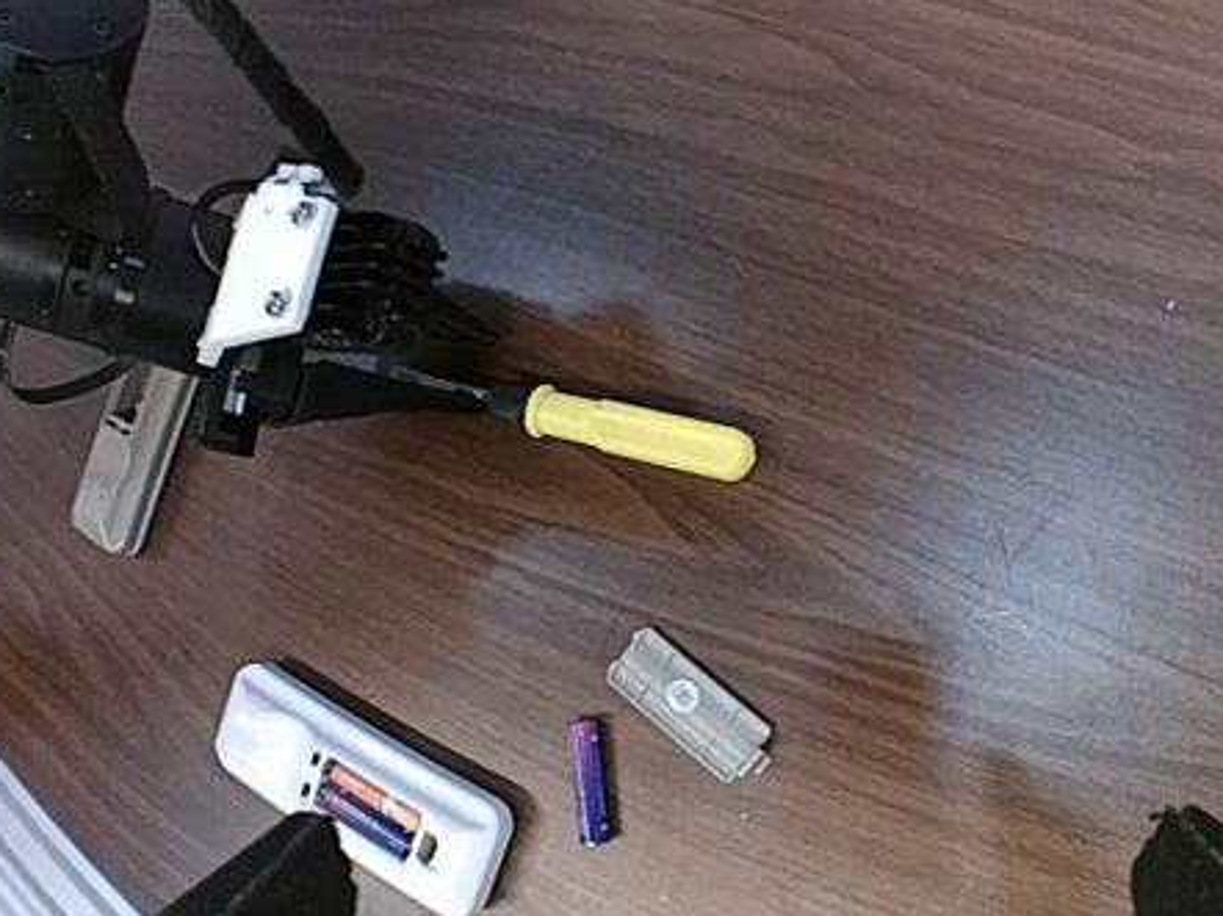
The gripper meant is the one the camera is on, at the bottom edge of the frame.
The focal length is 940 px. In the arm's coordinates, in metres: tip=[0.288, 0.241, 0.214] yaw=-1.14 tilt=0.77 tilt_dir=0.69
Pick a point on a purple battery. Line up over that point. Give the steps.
Purple battery: pixel (585, 734)
Spot straight below the gripper: (908, 751)
Offset right in the image: about -0.106 m
Offset up in the image: about 0.007 m
Image right, in the arm's axes = (cos(yaw), sin(yaw)) = (cos(-1.14), sin(-1.14)) = (0.418, -0.909)
Image up, in the arm's axes = (-sin(yaw), cos(yaw)) = (0.909, 0.418)
Move = offset right * image right + offset up * image up = -0.106 * (0.418, -0.909) + 0.007 * (0.909, 0.418) = (-0.038, 0.099) m
Target = tip + move = (0.288, 0.241) + (-0.038, 0.099) = (0.250, 0.340) m
Distance to move = sqrt((-0.038)^2 + 0.099^2) = 0.106 m
Already lined up (within 0.02 m)? 0.106 >= 0.02, so no
